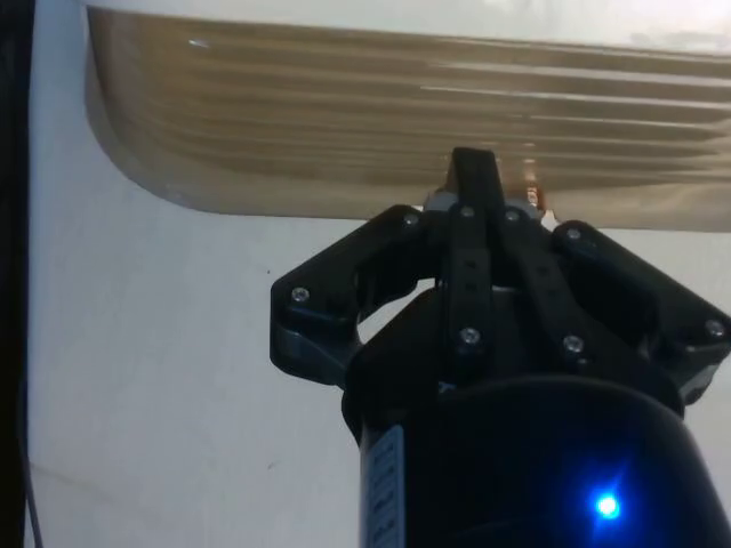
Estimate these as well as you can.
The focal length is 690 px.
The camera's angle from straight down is 31 deg.
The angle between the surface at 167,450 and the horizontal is 0 deg.
